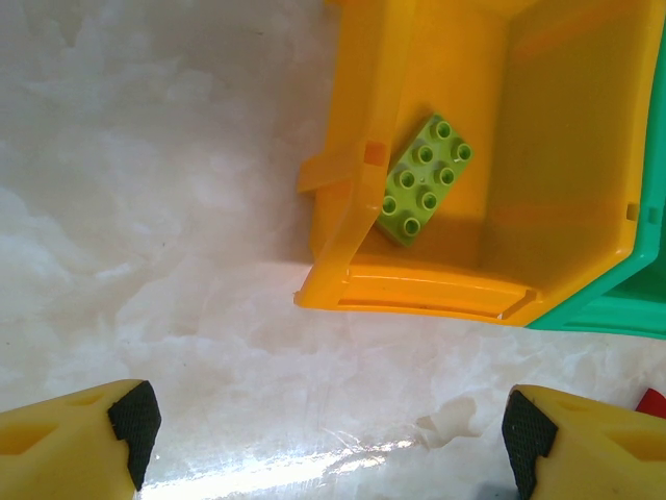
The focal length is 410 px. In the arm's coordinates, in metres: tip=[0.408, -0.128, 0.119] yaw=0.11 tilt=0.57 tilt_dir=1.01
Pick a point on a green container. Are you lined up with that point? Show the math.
Green container: at (625, 301)
Going straight down, the gripper lands at: (246, 323)
Error right in the image ~ 0.186 m
Error up in the image ~ 0.008 m
Image right, in the arm's axes = (cos(yaw), sin(yaw)) = (cos(0.11), sin(0.11)) = (0.994, 0.110)
Image up, in the arm's axes = (-sin(yaw), cos(yaw)) = (-0.110, 0.994)
Move = error right * image right + error up * image up = 0.186 * (0.994, 0.110) + 0.008 * (-0.110, 0.994) = (0.184, 0.028) m
Target = tip + move = (0.408, -0.128) + (0.184, 0.028) = (0.592, -0.100) m
Length of the move = sqrt(0.184**2 + 0.028**2) = 0.186 m
Lined up (within 0.02 m)? 0.186 >= 0.02, so no
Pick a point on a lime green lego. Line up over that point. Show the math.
Lime green lego: at (431, 166)
Going straight down, the gripper lands at: (246, 323)
Error right in the image ~ 0.089 m
Error up in the image ~ 0.077 m
Image right, in the arm's axes = (cos(yaw), sin(yaw)) = (cos(0.11), sin(0.11)) = (0.994, 0.110)
Image up, in the arm's axes = (-sin(yaw), cos(yaw)) = (-0.110, 0.994)
Move = error right * image right + error up * image up = 0.089 * (0.994, 0.110) + 0.077 * (-0.110, 0.994) = (0.080, 0.086) m
Target = tip + move = (0.408, -0.128) + (0.080, 0.086) = (0.488, -0.042) m
Length of the move = sqrt(0.080**2 + 0.086**2) = 0.117 m
Lined up to begin with (within 0.02 m)? 0.117 >= 0.02, so no
